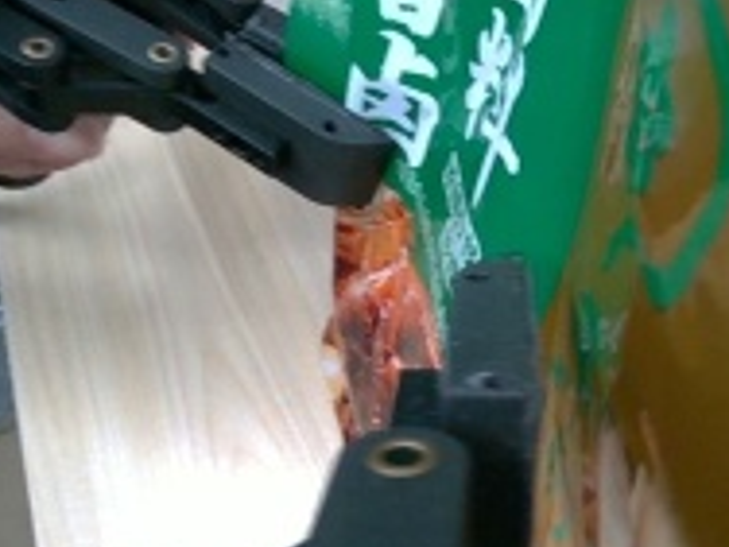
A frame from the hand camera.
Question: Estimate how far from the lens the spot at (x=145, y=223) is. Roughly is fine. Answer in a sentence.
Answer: I'd say 13 in.

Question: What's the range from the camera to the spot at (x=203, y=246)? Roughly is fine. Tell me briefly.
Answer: About 13 in from the camera.

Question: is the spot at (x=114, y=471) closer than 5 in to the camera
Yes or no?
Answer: no

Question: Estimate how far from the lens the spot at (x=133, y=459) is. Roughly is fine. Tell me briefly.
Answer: Around 11 in.

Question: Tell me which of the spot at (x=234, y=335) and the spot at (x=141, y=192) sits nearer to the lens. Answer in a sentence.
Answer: That would be the spot at (x=234, y=335).

